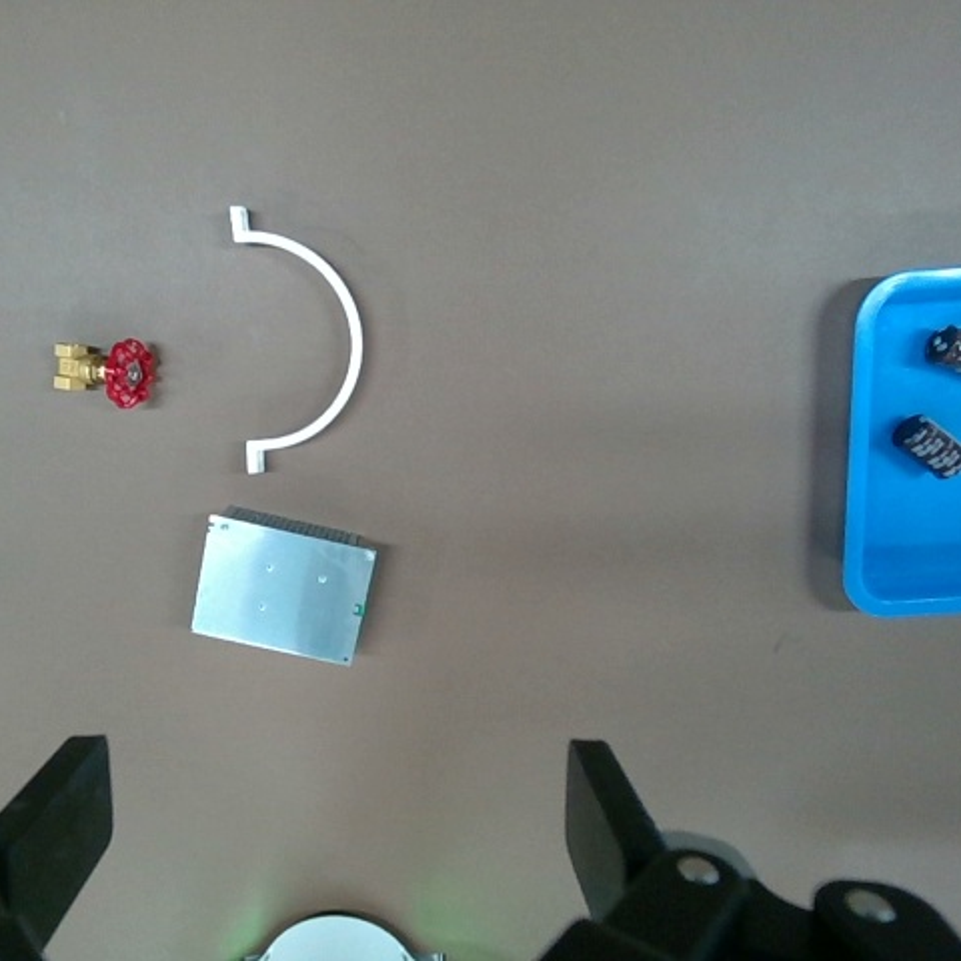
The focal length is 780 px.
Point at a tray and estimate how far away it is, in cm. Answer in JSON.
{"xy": [929, 541], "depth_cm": 61.8}
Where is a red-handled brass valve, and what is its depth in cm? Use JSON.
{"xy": [129, 369], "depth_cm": 57.6}
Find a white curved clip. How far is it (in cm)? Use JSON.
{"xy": [241, 219], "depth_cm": 56.4}
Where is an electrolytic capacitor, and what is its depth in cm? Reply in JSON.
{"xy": [915, 435], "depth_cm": 57.4}
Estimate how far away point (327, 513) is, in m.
0.630
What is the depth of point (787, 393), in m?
0.600
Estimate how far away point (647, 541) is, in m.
0.628
